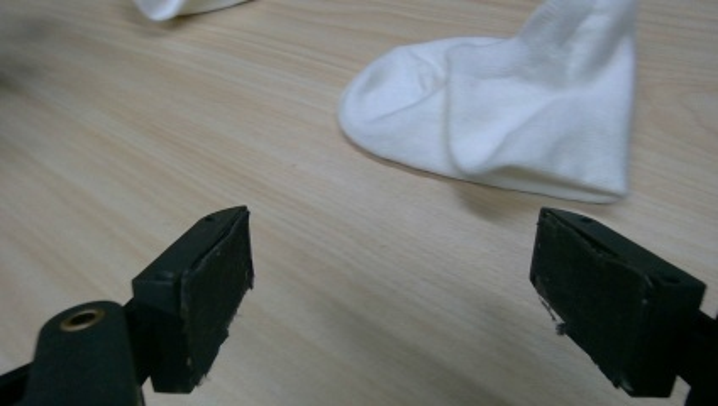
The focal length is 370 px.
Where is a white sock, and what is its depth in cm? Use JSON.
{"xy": [502, 114], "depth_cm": 13.6}
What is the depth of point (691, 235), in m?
0.120
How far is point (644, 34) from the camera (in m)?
0.164
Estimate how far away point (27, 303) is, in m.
0.149
